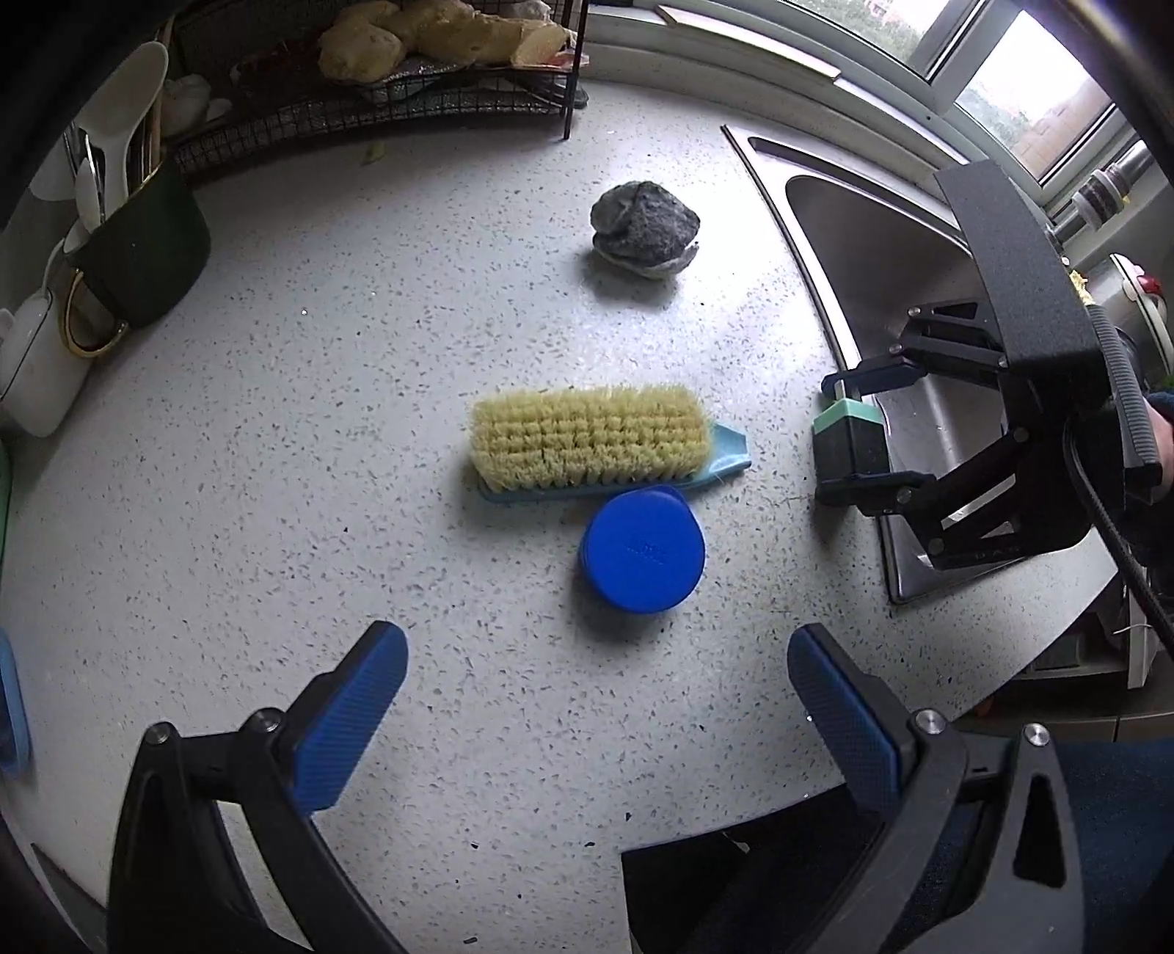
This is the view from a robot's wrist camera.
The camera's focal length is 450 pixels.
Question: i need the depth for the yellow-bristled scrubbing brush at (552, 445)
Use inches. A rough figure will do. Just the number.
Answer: 6

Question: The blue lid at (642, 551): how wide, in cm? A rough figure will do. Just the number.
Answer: 4

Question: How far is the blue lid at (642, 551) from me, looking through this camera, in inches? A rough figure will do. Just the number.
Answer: 6

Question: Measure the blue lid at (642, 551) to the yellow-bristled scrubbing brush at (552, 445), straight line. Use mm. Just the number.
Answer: 49

